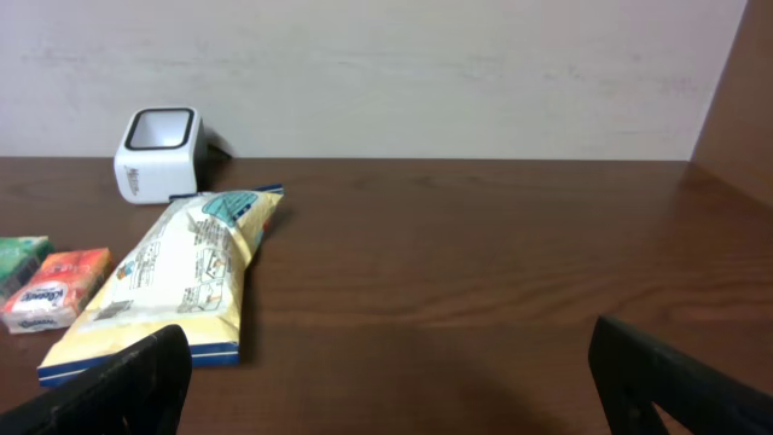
Along the approach vector, what's the offset from the TCP to the white printed packet near (175, 283)? 7.1 in
How far ahead of the fingertips is the green packet near (25, 251), measured along the gripper's pointing direction? 8.9 in
Estimate the left/right move needed to align the gripper with the green packet near (25, 251). 12.5 in to the left
Which way is the white printed packet near (175, 283) from the gripper, left or right? left
